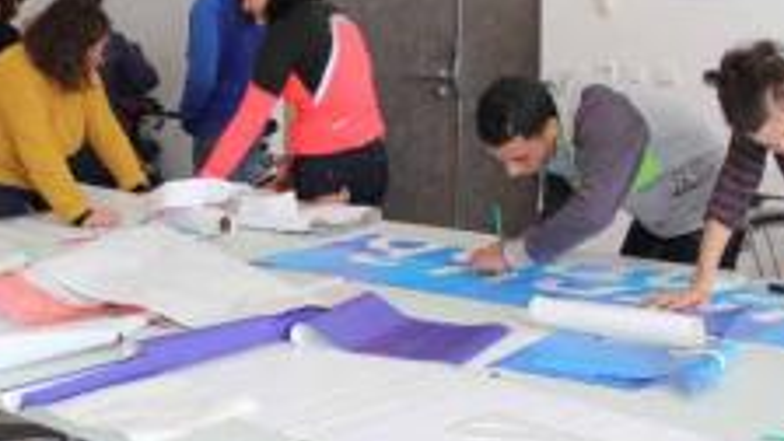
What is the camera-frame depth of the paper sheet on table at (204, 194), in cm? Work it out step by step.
Edge pixels: (148, 196), (248, 188)
Actual size across the view ≈ 26.1 cm
Apparent size = √((248 - 148)² + (196 - 188)²) = 100 px
Focal length ≈ 1410 px
Depth = focal length · actual size / apparent size = 1410 · 26.1 / 100 = 368.0 cm
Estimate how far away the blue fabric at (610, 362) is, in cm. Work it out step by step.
Edge pixels: (513, 352), (722, 373)
Actual size across the view ≈ 34.0 cm
Apparent size = √((722 - 513)² + (373 - 352)²) = 210 px
Depth = focal length · actual size / apparent size = 1410 · 34.0 / 210 = 228.3 cm
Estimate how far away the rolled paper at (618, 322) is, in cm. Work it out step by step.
Edge pixels: (527, 309), (708, 334)
Actual size across the view ≈ 31.7 cm
Apparent size = √((708 - 527)² + (334 - 309)²) = 183 px
Depth = focal length · actual size / apparent size = 1410 · 31.7 / 183 = 244.2 cm
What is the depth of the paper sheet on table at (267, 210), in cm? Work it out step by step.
Edge pixels: (233, 217), (311, 221)
Actual size across the view ≈ 19.7 cm
Apparent size = √((311 - 233)² + (221 - 217)²) = 78 px
Depth = focal length · actual size / apparent size = 1410 · 19.7 / 78 = 356.1 cm
